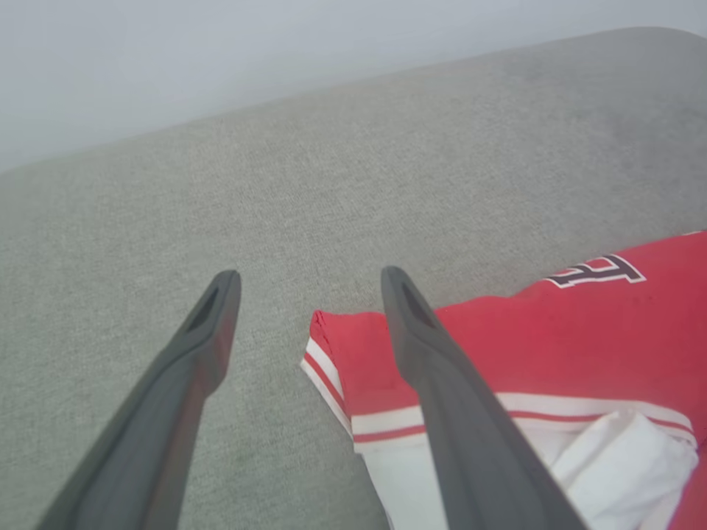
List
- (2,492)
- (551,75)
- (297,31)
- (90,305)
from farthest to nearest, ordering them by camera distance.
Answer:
(297,31) → (551,75) → (90,305) → (2,492)

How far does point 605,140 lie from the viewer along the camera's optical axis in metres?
0.329

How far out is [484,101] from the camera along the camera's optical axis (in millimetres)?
365

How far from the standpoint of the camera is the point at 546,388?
20.1 cm

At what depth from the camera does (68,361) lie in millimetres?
206

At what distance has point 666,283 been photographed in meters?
0.237

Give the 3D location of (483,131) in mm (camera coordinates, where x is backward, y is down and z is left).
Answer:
(-335, -124, -120)

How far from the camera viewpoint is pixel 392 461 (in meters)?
0.175

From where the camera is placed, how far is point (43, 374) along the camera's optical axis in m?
0.201

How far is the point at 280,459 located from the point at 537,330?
0.161 m

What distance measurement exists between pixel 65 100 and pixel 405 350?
1.988ft

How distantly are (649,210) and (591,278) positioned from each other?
0.337 feet

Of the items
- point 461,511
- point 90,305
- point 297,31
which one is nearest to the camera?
point 461,511

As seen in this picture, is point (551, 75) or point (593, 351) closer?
point (593, 351)

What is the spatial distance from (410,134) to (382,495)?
283 millimetres

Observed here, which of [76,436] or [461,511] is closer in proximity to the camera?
[461,511]

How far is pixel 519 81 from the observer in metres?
0.393

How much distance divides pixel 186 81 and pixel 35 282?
1.251 feet

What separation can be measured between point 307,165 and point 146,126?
37.1 cm

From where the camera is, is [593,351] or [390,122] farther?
[390,122]

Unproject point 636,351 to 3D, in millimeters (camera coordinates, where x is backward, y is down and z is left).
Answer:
(-213, 50, -163)

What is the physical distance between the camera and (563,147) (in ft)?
1.055

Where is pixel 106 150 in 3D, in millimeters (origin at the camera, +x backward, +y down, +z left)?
(-341, -116, 250)
